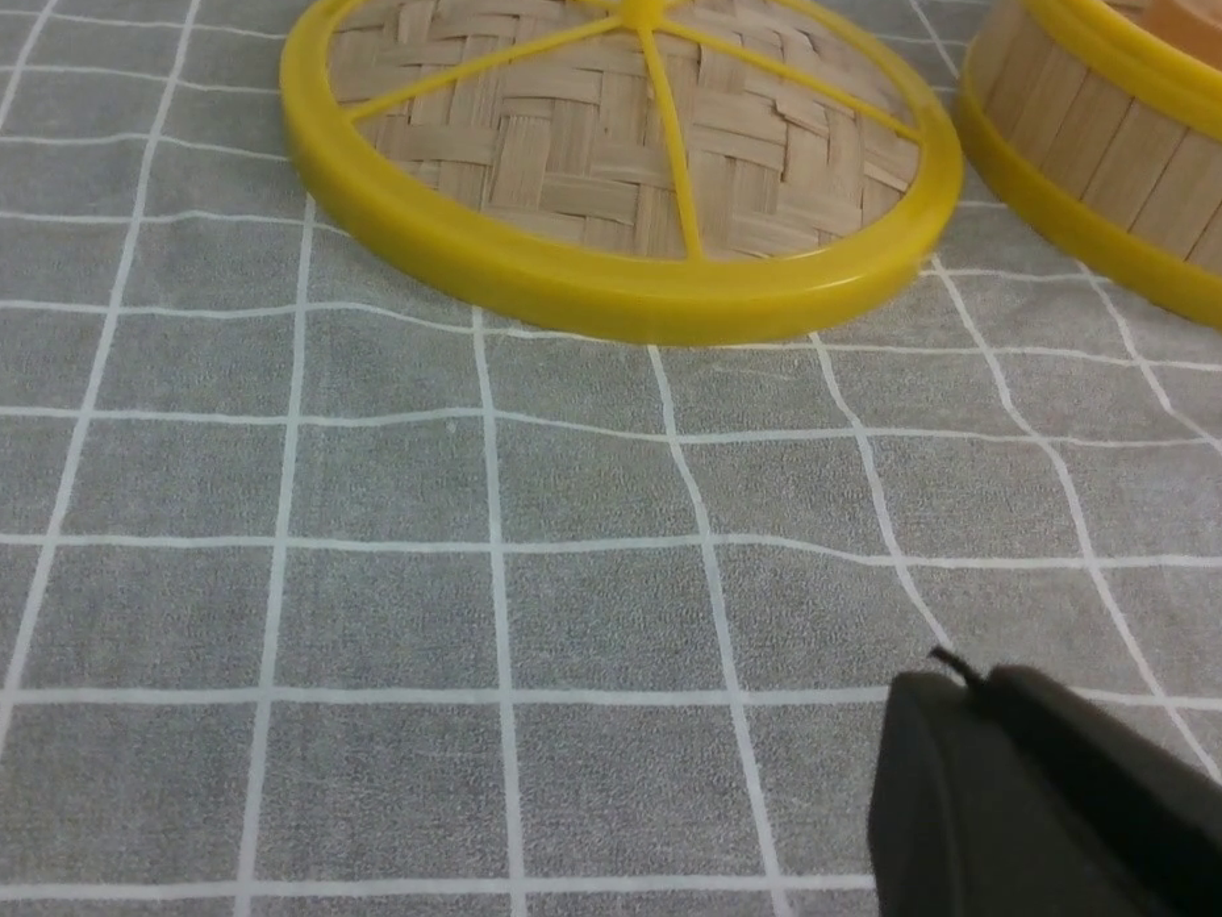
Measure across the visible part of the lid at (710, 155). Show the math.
Actual size ≈ 20.9 cm
Edge pixels: (295, 155), (958, 155)
Size in pixels = 958 − 295 = 663 px
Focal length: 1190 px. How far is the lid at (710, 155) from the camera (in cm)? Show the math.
Distance from the camera = focal length × actual size / size in pixels = 1190 × 20.9 / 663 = 37.5 cm
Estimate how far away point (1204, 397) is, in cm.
33.3
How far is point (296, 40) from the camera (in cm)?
37.8
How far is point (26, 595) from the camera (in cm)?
23.9
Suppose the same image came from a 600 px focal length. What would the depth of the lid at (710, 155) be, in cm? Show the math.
Distance from the camera = focal length × actual size / size in pixels = 600 × 20.9 / 663 = 18.9 cm
